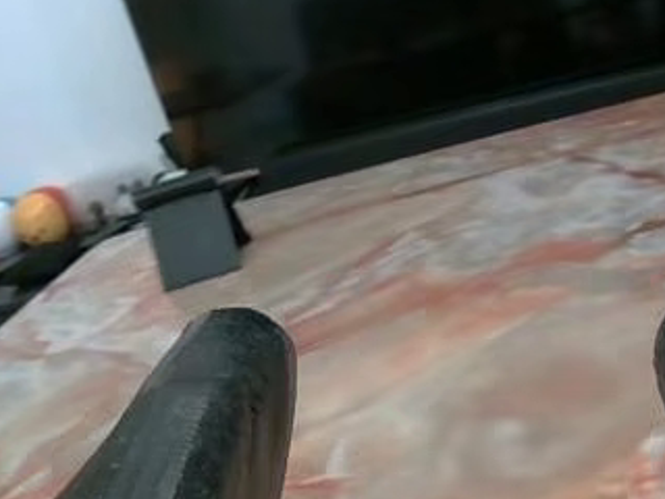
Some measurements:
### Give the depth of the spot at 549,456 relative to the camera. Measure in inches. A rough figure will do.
I'd say 13in.

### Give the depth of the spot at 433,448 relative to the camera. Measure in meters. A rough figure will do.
The spot at 433,448 sits about 0.35m away.

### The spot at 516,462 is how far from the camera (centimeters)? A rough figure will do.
32cm.

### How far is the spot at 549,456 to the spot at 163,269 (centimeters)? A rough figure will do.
Roughly 43cm.

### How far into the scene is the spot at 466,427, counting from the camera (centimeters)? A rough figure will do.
Roughly 36cm.

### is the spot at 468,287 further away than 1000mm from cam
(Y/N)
N

